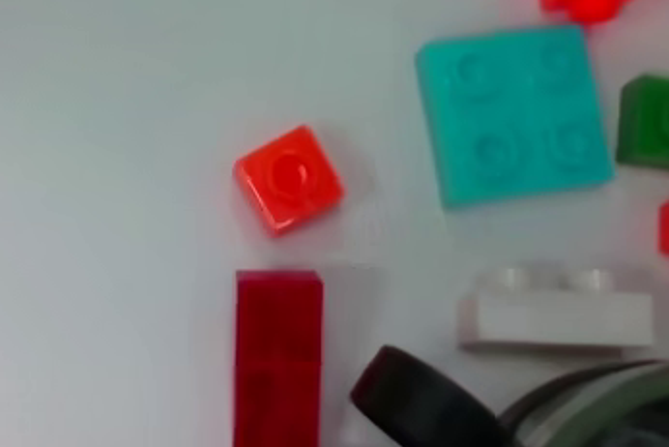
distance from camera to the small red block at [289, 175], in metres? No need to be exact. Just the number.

0.21

